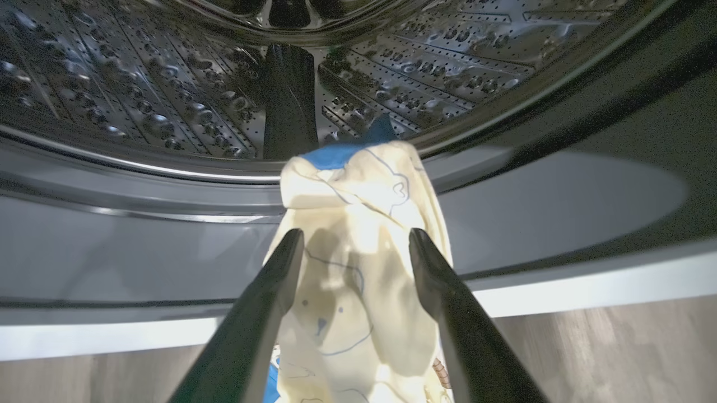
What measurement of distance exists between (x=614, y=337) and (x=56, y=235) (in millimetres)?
841

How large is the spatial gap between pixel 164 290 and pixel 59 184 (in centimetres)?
7.3

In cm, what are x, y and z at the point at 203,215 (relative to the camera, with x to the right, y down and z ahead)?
(-9.4, 1.2, 16.6)

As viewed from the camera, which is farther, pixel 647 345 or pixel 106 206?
pixel 647 345

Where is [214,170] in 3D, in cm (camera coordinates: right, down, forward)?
(-9.1, -1.6, 17.3)

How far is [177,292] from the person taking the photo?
146 mm

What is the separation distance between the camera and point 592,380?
497 mm

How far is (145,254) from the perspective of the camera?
14.3 cm

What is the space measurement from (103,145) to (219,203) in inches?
2.68

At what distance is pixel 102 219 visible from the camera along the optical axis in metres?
0.136

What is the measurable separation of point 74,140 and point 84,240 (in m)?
0.055

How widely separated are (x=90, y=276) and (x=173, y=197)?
0.054m

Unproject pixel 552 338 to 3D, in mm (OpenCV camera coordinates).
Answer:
(379, 276, 517)

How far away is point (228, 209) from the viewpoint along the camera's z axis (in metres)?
0.171

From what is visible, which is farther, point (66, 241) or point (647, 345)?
point (647, 345)

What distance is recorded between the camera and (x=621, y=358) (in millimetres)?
523

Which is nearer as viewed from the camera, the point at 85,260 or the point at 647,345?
the point at 85,260

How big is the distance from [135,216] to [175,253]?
0.096 ft

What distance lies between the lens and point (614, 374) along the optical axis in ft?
1.665

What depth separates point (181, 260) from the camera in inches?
5.92

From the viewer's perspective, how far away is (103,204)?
13.9 centimetres
